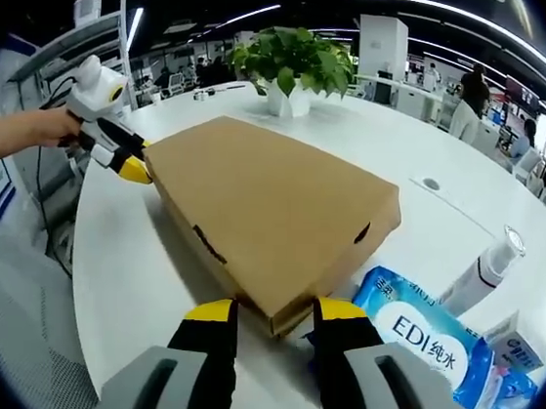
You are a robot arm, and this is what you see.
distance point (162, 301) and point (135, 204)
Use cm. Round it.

about 20 centimeters

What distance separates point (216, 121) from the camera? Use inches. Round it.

about 12 inches

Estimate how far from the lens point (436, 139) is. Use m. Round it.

about 0.52 meters

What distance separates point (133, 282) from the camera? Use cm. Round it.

about 19 centimeters

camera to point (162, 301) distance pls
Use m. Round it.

about 0.18 meters

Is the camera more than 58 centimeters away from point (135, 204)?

no

